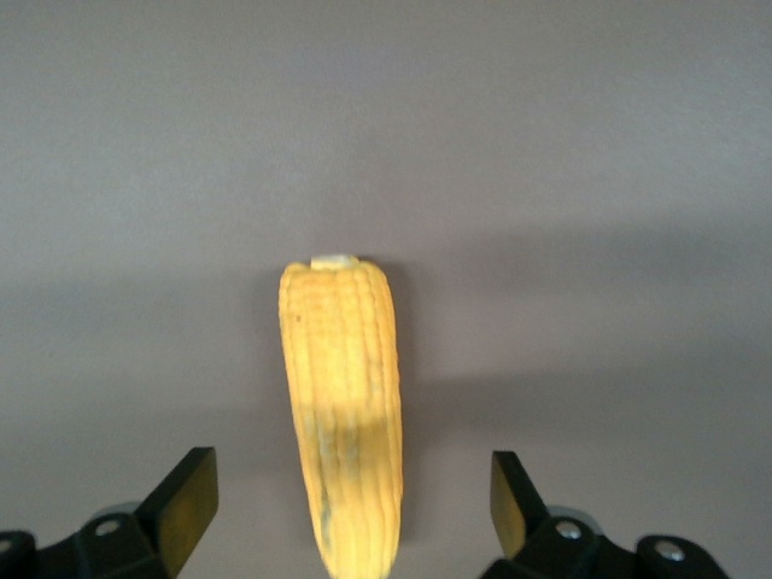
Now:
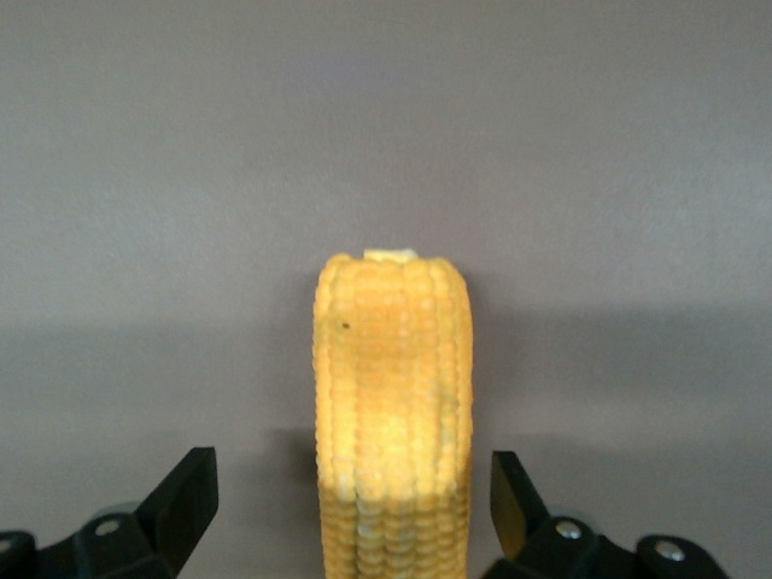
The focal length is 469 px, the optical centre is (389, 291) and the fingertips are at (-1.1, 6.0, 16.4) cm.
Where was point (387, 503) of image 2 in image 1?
[337, 434]
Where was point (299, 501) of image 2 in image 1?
[282, 441]
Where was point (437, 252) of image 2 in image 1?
[370, 248]
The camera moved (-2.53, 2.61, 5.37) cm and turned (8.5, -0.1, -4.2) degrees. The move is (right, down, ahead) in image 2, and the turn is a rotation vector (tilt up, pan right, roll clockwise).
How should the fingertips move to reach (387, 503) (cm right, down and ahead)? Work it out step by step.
In image 1: (337, 434)
Lens distortion: small
Without the rotation = (337, 434) rotated by (-8.5, 0.1, 4.2) degrees = (321, 510)
Shift in x = 321 - 387 = -66 px
Pixels from centre = 321 - 389 = -68 px
Depth = (focal length * move right - pixels from centre * move ahead) / shift = (469 * (-2.53) - (-68) * 5.37) / (-66) = (-1186.57 - (-365.16)) / (-66) = -821.41 / (-66) = 12.4 cm
Right of the camera = (x - centre x) * depth / focal length = (387 - 389) * 12.4 / 469 = -0.1 cm
Down from the camera = (y - centre y) * depth / focal length = (503 - 291) * 12.4 / 469 = 5.6 cm
From the fingertips = (right, down, depth) - fingertips = (-0.1, 5.6, 12.4) - (-1.1, 6.0, 16.4) = (1.0, -0.4, -4.0) cm
Between the fingers? maybe
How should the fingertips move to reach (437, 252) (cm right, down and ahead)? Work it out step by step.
In image 1: (370, 248)
Lens distortion: small
Without the rotation = (370, 248) rotated by (-8.5, 0.1, 4.2) degrees = (372, 316)
Shift in x = 372 - 437 = -65 px
Pixels from centre = 372 - 389 = -17 px
Depth = (focal length * move right - pixels from centre * move ahead) / shift = (469 * (-2.53) - (-17) * 5.37) / (-65) = (-1186.57 - (-91.29)) / (-65) = -1095.28 / (-65) = 16.9 cm
Right of the camera = (x - centre x) * depth / focal length = (437 - 389) * 16.9 / 469 = 1.7 cm
Down from the camera = (y - centre y) * depth / focal length = (252 - 291) * 16.9 / 469 = -1.4 cm
From the fingertips = (right, down, depth) - fingertips = (1.7, -1.4, 16.9) - (-1.1, 6.0, 16.4) = (2.8, -7.4, 0.5) cm
Between the fingers? no
